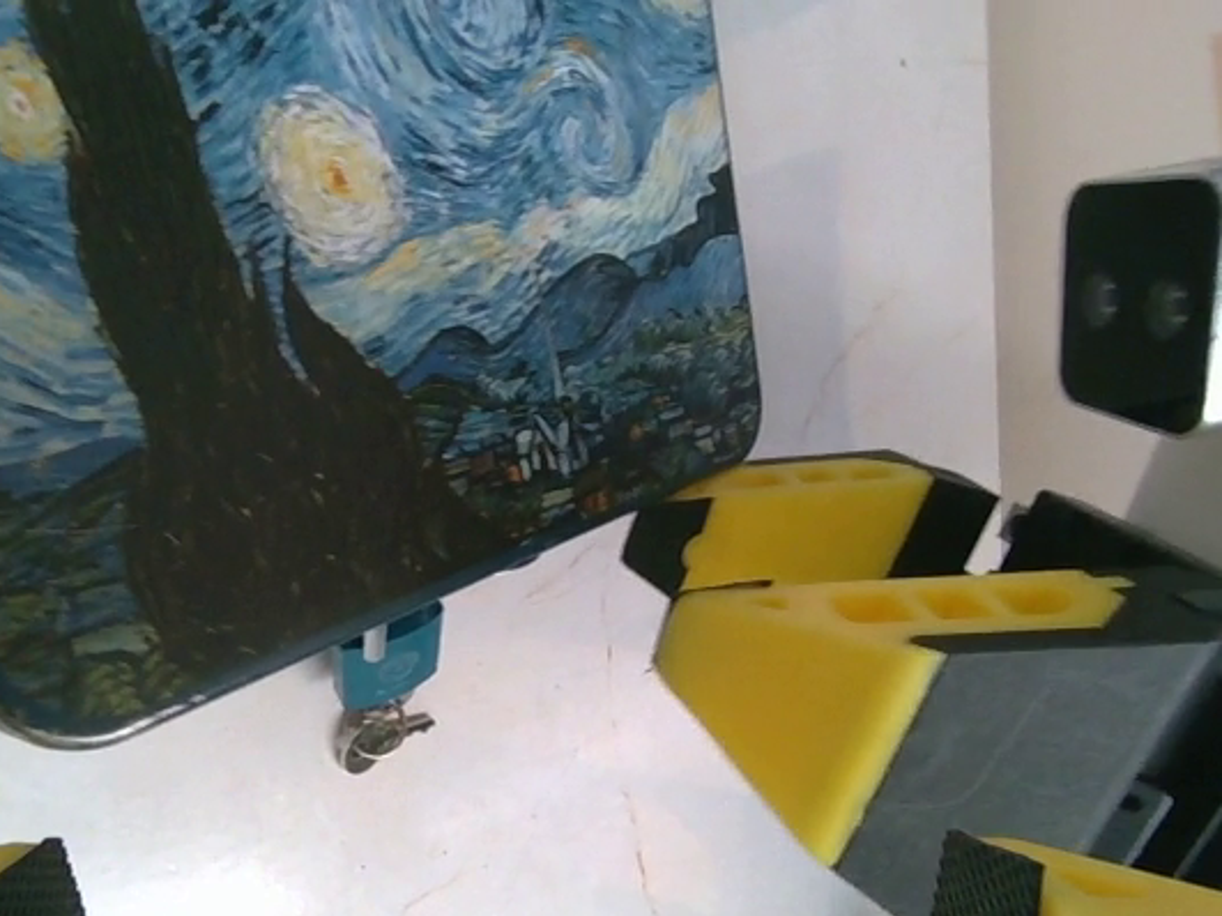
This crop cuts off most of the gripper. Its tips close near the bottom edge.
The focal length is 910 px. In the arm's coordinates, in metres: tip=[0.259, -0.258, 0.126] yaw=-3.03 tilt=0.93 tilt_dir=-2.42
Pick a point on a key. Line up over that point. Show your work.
Key: at (367, 735)
Spot straight below the gripper: (66, 756)
Error right in the picture ≈ 0.070 m
Error up in the picture ≈ -0.005 m (measured parallel to the ground, though from here the point appears above the landing spot)
Picture right, in the arm's axes = (cos(yaw), sin(yaw)) = (cos(-3.03), sin(-3.03)) = (-0.994, -0.111)
Picture up, in the arm's axes = (-sin(yaw), cos(yaw)) = (0.111, -0.994)
Move = error right · picture right + error up · picture up = 0.070 · (-0.994, -0.111) + (-0.005) · (0.111, -0.994) = (-0.070, -0.003) m
New position = tip + move = (0.259, -0.258) + (-0.070, -0.003) = (0.189, -0.261) m
Length of the move = √((-0.070)² + (-0.003)²) = 0.070 m
Lined up already (within 0.02 m)? 0.070 ≥ 0.02, so no
